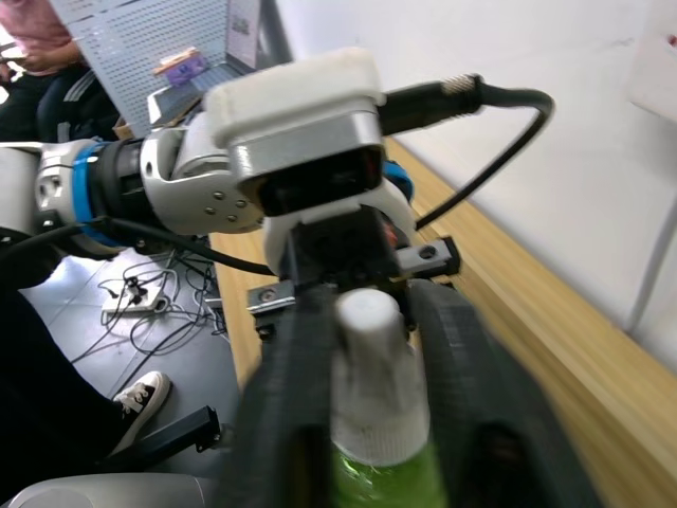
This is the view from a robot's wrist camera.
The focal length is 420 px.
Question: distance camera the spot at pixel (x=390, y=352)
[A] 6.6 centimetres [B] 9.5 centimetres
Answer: B

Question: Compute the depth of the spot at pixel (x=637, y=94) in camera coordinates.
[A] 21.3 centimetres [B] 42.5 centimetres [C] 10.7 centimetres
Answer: A

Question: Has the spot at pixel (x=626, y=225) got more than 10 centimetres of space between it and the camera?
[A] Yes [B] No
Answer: A

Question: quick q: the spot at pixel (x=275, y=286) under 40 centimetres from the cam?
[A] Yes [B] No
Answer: A

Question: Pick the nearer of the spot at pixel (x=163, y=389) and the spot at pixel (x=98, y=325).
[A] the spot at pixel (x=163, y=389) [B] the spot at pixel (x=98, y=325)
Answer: A

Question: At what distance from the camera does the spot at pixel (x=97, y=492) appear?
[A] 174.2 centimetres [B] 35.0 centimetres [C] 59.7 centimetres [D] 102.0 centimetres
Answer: B

